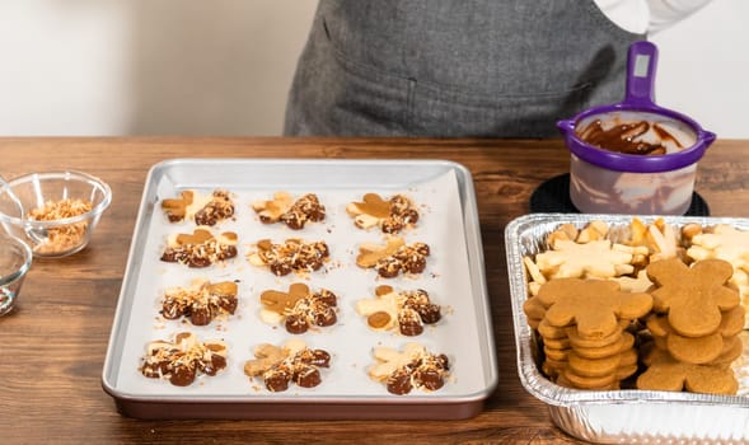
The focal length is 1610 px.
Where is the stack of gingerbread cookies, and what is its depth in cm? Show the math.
Location: (692, 328)
Opposite edges: (689, 390), (696, 262)
Apparent size = √((696 - 689)² + (390 - 262)²) = 128 px
Actual size ≈ 10.3 cm
Distance from the camera = focal length · actual size / apparent size = 1610 · 10.3 / 128 = 129.6 cm
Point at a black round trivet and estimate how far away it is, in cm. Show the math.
Location: (563, 205)
Opposite edges: (530, 195), (708, 207)
Apparent size = √((708 - 530)² + (207 - 195)²) = 178 px
Actual size ≈ 17.9 cm
Distance from the camera = focal length · actual size / apparent size = 1610 · 17.9 / 178 = 161.9 cm
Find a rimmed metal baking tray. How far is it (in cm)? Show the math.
Location: (338, 277)
Opposite edges: (117, 304), (483, 281)
Apparent size = √((483 - 117)² + (304 - 281)²) = 367 px
Actual size ≈ 33.6 cm
Distance from the camera = focal length · actual size / apparent size = 1610 · 33.6 / 367 = 147.4 cm
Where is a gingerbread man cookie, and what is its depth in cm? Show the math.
Location: (591, 305)
Opposite edges: (539, 299), (649, 310)
Apparent size = √((649 - 539)² + (310 - 299)²) = 111 px
Actual size ≈ 8.8 cm
Distance from the camera = focal length · actual size / apparent size = 1610 · 8.8 / 111 = 127.6 cm
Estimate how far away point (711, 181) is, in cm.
166.6
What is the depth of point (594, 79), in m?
1.80
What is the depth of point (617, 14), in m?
1.76
